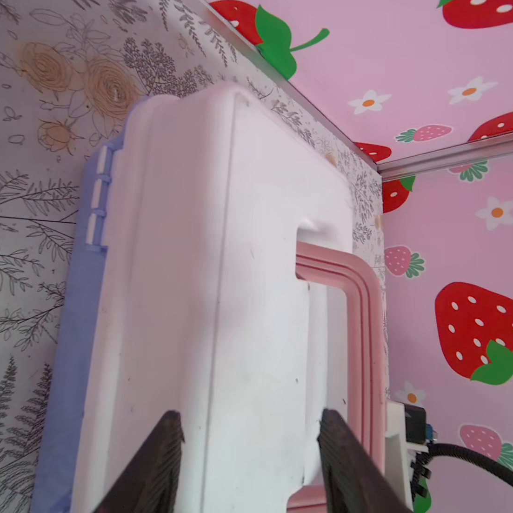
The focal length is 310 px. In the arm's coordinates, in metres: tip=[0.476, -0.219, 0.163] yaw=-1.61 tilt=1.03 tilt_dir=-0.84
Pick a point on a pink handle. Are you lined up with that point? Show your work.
Pink handle: pixel (332, 267)
Where the gripper would land, going straight down: (202, 413)
Error right in the image ≈ 0.068 m
Error up in the image ≈ 0.052 m
Image right, in the arm's axes = (cos(yaw), sin(yaw)) = (cos(-1.61), sin(-1.61)) = (-0.039, -0.999)
Image up, in the arm's axes = (-sin(yaw), cos(yaw)) = (0.999, -0.039)
Move = error right × image right + error up × image up = 0.068 × (-0.039, -0.999) + 0.052 × (0.999, -0.039) = (0.049, -0.070) m
Target = tip + move = (0.476, -0.219) + (0.049, -0.070) = (0.525, -0.289) m
Distance to move = √(0.049² + (-0.070)²) = 0.085 m
Lined up (within 0.02 m)? 0.085 ≥ 0.02, so no
